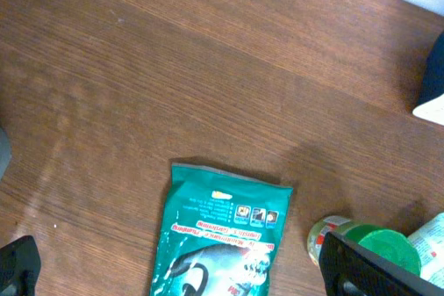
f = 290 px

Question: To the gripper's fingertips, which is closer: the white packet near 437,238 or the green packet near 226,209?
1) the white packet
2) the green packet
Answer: 2

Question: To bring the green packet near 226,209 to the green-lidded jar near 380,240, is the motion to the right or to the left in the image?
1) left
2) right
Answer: 2

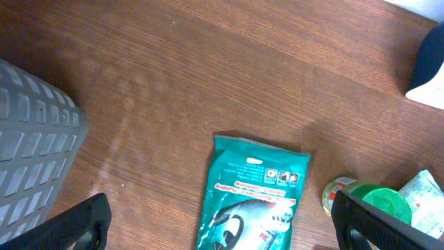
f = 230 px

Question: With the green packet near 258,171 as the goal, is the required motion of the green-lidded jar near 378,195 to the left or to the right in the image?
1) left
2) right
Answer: 1

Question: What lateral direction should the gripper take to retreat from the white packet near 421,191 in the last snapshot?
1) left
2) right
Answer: 1

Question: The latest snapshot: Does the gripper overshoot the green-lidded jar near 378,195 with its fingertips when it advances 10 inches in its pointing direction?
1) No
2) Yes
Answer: 2

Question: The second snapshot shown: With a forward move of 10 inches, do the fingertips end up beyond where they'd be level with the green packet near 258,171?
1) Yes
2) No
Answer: 1

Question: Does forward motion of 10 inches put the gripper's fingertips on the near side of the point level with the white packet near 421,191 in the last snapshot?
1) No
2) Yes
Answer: 1

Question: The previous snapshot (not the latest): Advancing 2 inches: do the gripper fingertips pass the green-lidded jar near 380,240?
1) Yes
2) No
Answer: 2

